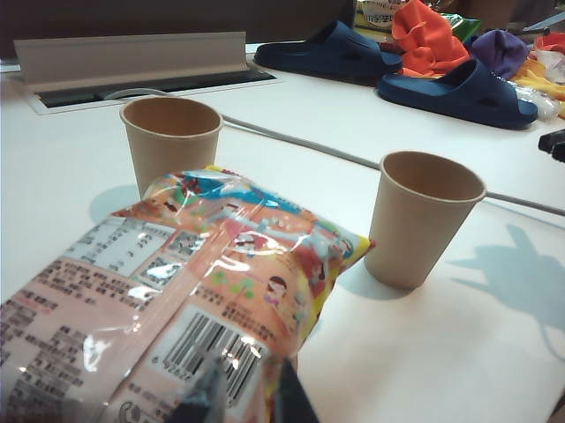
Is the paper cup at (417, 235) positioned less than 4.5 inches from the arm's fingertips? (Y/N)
N
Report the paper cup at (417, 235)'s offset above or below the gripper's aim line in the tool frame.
2.9 inches down
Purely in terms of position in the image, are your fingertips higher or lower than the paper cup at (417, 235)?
lower
